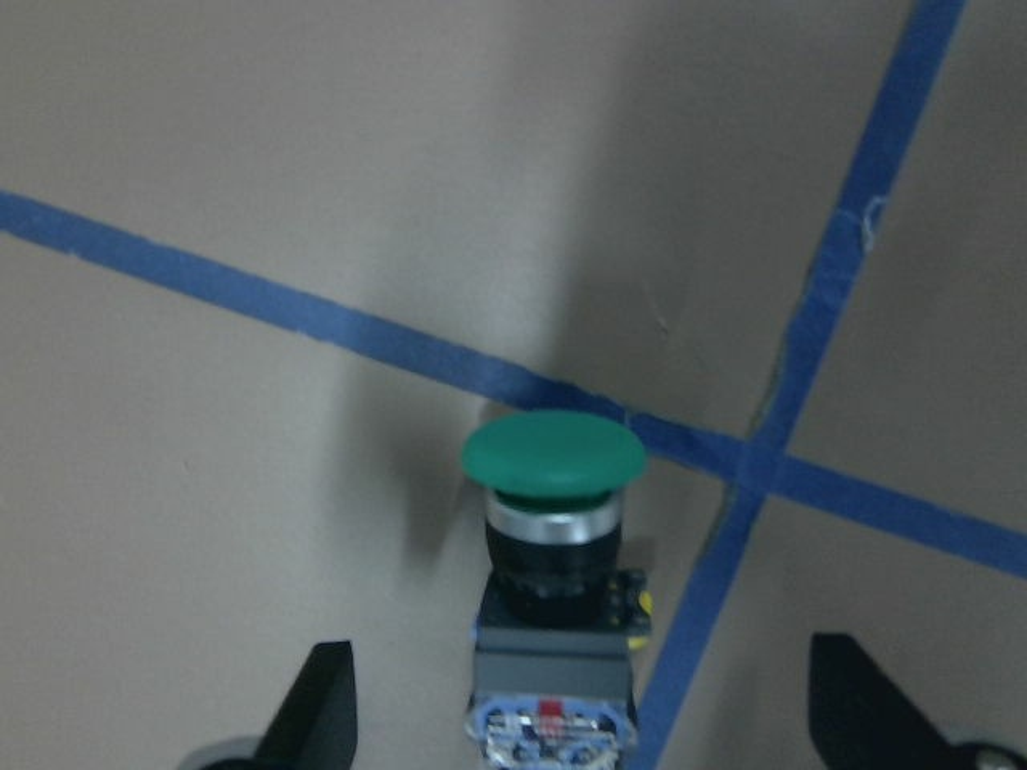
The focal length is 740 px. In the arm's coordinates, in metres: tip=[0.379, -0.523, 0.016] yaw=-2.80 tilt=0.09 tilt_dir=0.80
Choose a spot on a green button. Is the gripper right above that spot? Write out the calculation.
Green button: at (548, 456)
Spot straight below the gripper: (575, 654)
Gap right in the image ≈ -0.005 m
Gap up in the image ≈ 0.045 m
Image right, in the arm's axes = (cos(yaw), sin(yaw)) = (cos(-2.80), sin(-2.80)) = (-0.942, -0.335)
Image up, in the arm's axes = (-sin(yaw), cos(yaw)) = (0.335, -0.942)
Move = gap right * image right + gap up * image up = -0.005 * (-0.942, -0.335) + 0.045 * (0.335, -0.942) = (0.020, -0.041) m
Goal = tip + move = (0.379, -0.523) + (0.020, -0.041) = (0.399, -0.564) m
Length of the move = sqrt(0.020^2 + (-0.041)^2) = 0.046 m
Lined up (within 0.02 m)? 0.046 >= 0.02, so no
